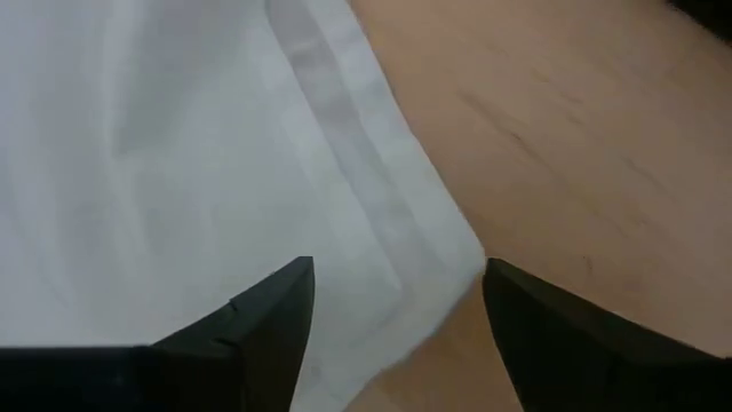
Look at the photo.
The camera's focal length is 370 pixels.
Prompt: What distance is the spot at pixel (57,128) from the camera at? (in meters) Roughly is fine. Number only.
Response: 0.18

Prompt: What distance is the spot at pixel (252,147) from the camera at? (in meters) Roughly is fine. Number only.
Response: 0.15

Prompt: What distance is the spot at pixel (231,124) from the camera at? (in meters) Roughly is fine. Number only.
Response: 0.16

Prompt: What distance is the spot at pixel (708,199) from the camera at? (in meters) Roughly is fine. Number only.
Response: 0.11

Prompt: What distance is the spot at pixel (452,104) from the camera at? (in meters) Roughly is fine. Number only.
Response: 0.13

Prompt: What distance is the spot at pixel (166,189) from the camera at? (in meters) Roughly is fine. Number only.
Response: 0.16

